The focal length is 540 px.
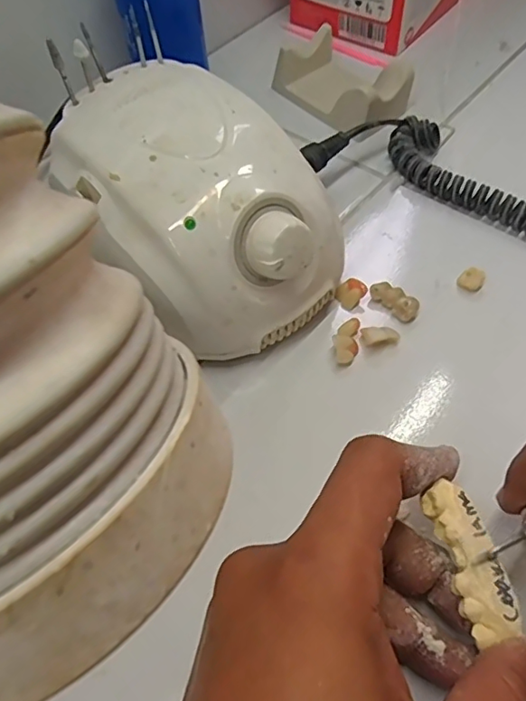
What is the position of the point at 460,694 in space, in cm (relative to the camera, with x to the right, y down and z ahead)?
(5.6, 9.7, 15.3)

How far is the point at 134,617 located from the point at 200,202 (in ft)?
0.63

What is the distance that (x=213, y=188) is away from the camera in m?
0.23

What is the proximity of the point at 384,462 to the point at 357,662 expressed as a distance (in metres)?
0.06

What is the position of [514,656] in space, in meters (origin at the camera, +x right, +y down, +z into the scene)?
(0.075, 0.092, 0.163)

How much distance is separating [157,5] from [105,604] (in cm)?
34.3

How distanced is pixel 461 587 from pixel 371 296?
5.87 inches

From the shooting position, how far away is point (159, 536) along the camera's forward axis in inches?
2.53

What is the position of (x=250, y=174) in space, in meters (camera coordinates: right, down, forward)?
(-0.005, -0.076, 0.235)

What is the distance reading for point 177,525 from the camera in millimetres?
67

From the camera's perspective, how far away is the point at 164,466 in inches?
2.57

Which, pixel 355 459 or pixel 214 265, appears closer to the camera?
pixel 355 459

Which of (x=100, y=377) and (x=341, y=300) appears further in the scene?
(x=341, y=300)

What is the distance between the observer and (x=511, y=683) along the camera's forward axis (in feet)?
0.51

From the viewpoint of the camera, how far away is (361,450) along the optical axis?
0.584 ft

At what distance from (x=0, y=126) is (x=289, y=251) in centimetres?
17.8

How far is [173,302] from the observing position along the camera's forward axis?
0.24 metres

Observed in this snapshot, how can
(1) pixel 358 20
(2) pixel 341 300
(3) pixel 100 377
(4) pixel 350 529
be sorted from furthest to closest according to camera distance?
(1) pixel 358 20 → (2) pixel 341 300 → (4) pixel 350 529 → (3) pixel 100 377

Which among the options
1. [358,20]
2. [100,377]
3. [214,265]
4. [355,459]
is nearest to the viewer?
[100,377]

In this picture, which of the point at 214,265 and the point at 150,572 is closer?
the point at 150,572

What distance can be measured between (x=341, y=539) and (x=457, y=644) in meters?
0.07

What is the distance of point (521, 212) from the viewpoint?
0.980 ft

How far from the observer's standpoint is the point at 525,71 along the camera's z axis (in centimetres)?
55.5
